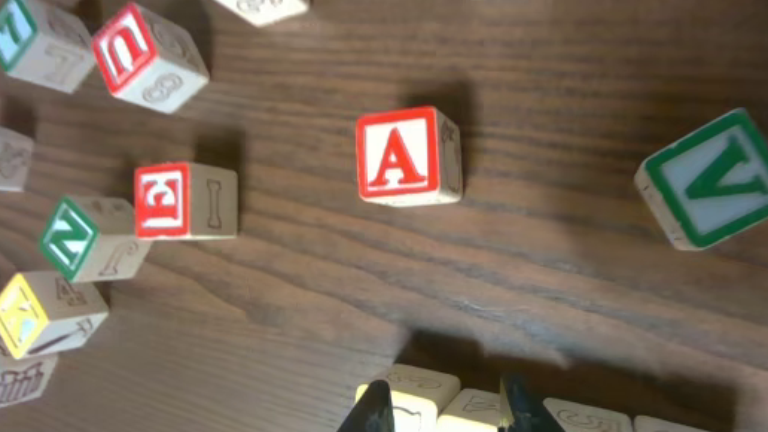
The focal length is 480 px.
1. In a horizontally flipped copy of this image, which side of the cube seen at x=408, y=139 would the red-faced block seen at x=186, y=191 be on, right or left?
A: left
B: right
B
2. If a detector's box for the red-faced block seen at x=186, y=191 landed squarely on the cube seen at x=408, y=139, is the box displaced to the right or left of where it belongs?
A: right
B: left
A
